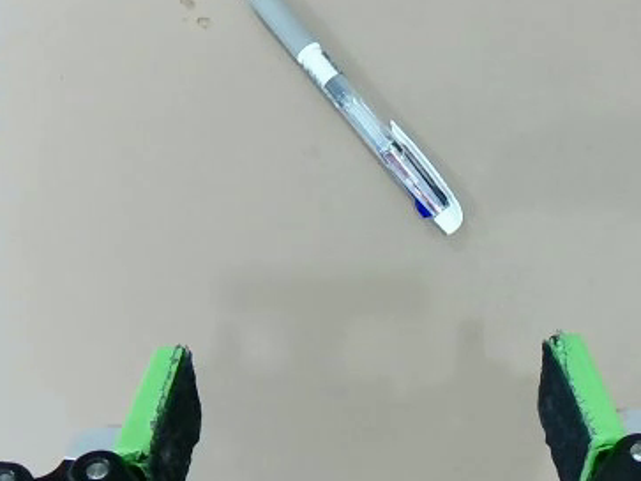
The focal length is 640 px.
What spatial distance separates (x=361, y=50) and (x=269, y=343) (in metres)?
0.123

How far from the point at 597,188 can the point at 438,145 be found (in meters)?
0.064

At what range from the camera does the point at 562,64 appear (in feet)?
0.766

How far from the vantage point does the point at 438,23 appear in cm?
24.3

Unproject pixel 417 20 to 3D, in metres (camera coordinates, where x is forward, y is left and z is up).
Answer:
(0.245, -0.039, 0.088)

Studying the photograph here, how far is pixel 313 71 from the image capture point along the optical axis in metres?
0.244

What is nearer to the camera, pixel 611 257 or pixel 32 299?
pixel 611 257

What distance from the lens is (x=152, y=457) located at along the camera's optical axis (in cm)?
10.7

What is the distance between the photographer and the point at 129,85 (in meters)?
0.267

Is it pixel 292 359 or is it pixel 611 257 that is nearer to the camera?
pixel 611 257

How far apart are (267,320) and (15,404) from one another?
0.135m

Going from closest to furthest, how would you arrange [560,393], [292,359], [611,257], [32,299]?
[560,393]
[611,257]
[292,359]
[32,299]

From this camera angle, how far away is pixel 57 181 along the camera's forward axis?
0.896ft

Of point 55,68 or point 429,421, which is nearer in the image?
point 429,421

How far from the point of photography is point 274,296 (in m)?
0.253

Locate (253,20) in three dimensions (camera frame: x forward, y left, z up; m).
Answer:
(0.258, 0.029, 0.092)

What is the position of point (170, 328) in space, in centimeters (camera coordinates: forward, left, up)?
(26.1, 6.2, -3.7)

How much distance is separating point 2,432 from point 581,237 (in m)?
0.275

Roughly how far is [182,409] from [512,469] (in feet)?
0.512

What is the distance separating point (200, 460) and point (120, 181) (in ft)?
0.405

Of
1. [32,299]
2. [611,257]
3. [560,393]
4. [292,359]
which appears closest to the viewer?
[560,393]

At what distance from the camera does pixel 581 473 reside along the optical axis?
106mm

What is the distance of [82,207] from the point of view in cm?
27.0
